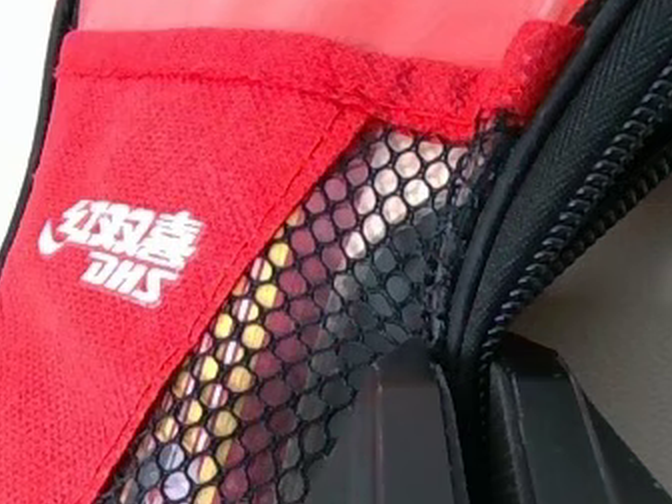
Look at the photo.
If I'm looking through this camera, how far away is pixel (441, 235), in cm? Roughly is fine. 9 centimeters.
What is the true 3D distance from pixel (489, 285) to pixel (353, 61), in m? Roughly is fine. 0.04 meters.
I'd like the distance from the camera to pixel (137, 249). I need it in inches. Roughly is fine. 5 inches.
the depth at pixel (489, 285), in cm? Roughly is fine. 8 centimeters.
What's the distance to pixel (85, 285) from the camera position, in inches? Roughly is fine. 5 inches.
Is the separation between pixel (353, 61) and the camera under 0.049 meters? No.
